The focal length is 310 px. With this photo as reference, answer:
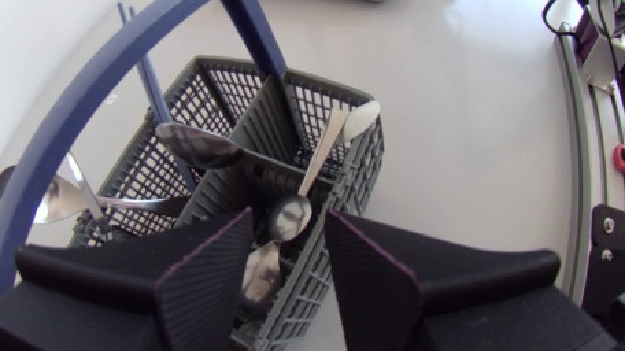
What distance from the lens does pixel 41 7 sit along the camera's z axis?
1.241 ft

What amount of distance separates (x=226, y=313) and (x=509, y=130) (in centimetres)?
32.3

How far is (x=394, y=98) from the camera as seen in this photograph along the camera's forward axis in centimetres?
32.2

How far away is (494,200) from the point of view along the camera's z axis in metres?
0.260

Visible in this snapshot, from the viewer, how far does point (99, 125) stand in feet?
1.224

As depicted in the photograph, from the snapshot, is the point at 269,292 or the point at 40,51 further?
the point at 40,51

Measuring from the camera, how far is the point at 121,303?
3.6cm

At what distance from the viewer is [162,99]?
0.640ft

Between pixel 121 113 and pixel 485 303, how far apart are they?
46.0 cm

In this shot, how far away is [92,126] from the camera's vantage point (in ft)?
1.230

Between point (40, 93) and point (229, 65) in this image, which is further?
point (40, 93)

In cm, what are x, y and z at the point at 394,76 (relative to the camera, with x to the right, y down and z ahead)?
(9.5, -11.1, 33.4)

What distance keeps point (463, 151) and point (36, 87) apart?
0.762 m

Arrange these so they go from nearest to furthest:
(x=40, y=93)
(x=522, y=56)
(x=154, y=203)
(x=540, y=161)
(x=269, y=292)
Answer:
(x=269, y=292) → (x=154, y=203) → (x=540, y=161) → (x=522, y=56) → (x=40, y=93)

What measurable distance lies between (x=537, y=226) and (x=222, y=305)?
11.51 inches

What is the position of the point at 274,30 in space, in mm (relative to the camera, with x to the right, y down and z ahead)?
(-51, -200, 396)

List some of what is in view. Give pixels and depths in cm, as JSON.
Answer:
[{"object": "metal spoon", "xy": [274, 255], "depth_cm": 16.1}, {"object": "blue handle", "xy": [143, 29], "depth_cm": 9.3}]

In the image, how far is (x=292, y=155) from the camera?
0.861 feet
